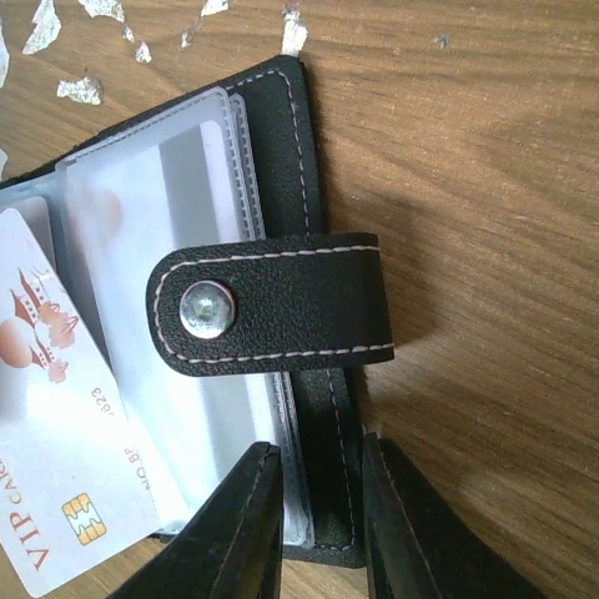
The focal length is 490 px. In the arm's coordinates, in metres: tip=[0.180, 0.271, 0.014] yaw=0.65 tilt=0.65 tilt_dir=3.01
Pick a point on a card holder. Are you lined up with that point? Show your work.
Card holder: at (351, 333)
Going straight down, the gripper lands at: (324, 468)
Gap right in the image ≈ 0.011 m
Gap up in the image ≈ 0.028 m
Image right, in the arm's axes = (cos(yaw), sin(yaw)) = (cos(0.65), sin(0.65)) = (0.796, 0.605)
Image up, in the arm's axes = (-sin(yaw), cos(yaw)) = (-0.605, 0.796)
Move = gap right × image right + gap up × image up = 0.011 × (0.796, 0.605) + 0.028 × (-0.605, 0.796) = (-0.008, 0.029) m
New position = tip + move = (0.180, 0.271) + (-0.008, 0.029) = (0.172, 0.300) m
Length of the move = √((-0.008)² + 0.029²) = 0.030 m
Lined up (within 0.02 m)? 0.030 ≥ 0.02, so no
